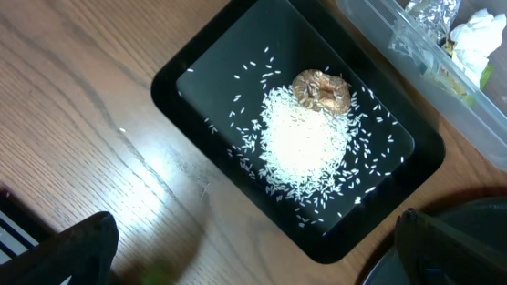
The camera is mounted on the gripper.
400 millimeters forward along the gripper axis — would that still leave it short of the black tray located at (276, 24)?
no

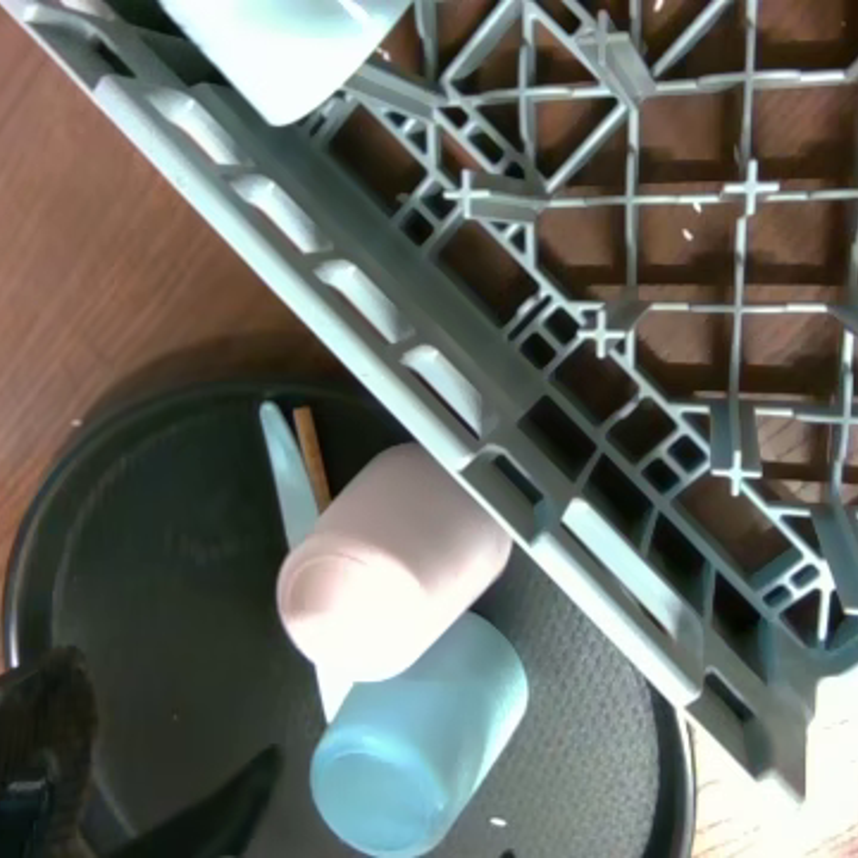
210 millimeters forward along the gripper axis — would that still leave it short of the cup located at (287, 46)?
no

